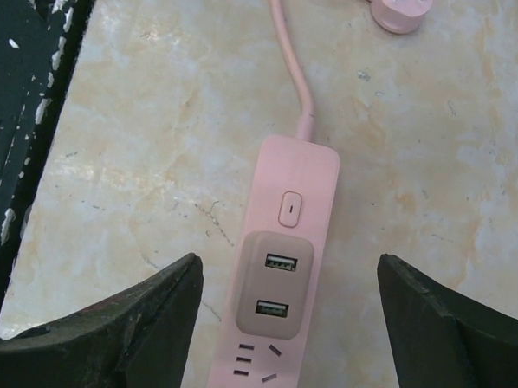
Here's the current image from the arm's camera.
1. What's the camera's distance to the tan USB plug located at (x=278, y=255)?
~7.1 inches
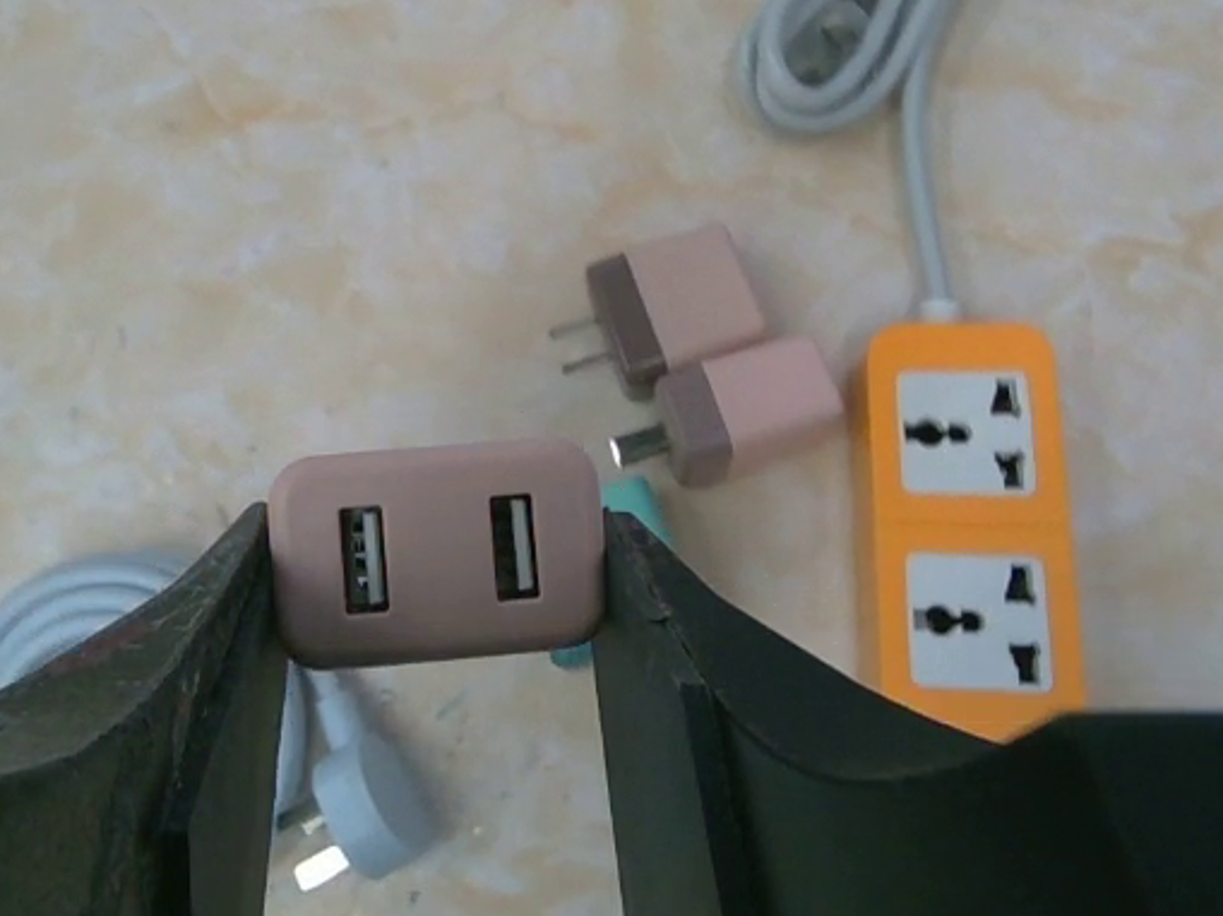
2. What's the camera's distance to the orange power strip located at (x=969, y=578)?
~10.5 inches
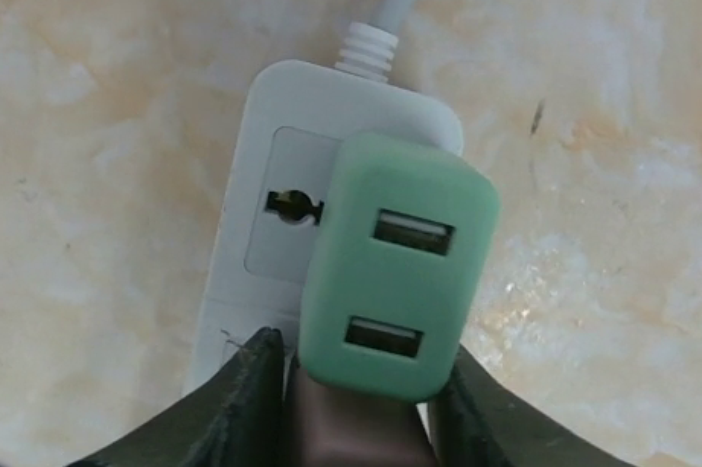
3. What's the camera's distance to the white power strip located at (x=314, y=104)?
~5.4 inches
